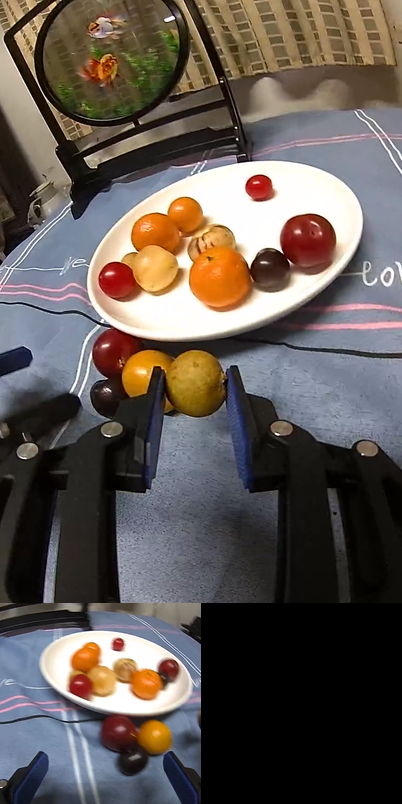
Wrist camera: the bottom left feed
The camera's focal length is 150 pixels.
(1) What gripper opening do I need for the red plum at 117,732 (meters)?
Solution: roughly 0.036m
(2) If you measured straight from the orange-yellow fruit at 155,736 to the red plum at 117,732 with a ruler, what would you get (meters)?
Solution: roughly 0.039m
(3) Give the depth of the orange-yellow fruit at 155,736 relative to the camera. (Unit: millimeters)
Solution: roughly 147mm
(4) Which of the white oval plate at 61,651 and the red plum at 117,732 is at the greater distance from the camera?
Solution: the white oval plate
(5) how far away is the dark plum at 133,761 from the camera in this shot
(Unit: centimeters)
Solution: roughly 13.4cm
